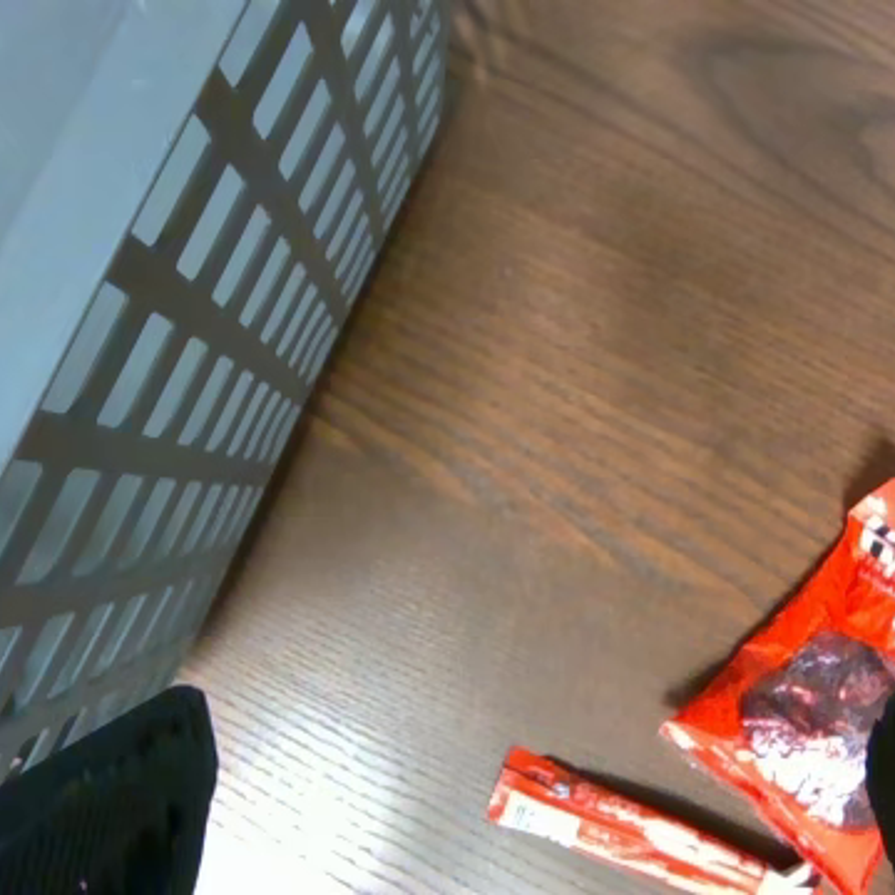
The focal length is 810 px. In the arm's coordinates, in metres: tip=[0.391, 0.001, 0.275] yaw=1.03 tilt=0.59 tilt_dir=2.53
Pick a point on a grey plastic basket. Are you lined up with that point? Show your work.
Grey plastic basket: at (190, 88)
Where the gripper would land: (503, 602)
Offset right in the picture ~ -0.052 m
Offset up in the picture ~ 0.090 m
Picture right, in the arm's axes = (cos(yaw), sin(yaw)) = (cos(1.03), sin(1.03)) = (0.515, 0.857)
Picture up, in the arm's axes = (-sin(yaw), cos(yaw)) = (-0.857, 0.515)
Move = offset right * picture right + offset up * picture up = -0.052 * (0.515, 0.857) + 0.090 * (-0.857, 0.515) = (-0.104, 0.002) m
Goal = tip + move = (0.391, 0.001) + (-0.104, 0.002) = (0.287, 0.003) m
Distance to move = sqrt((-0.104)**2 + 0.002**2) = 0.104 m
Lined up (within 0.02 m)? 0.104 >= 0.02, so no
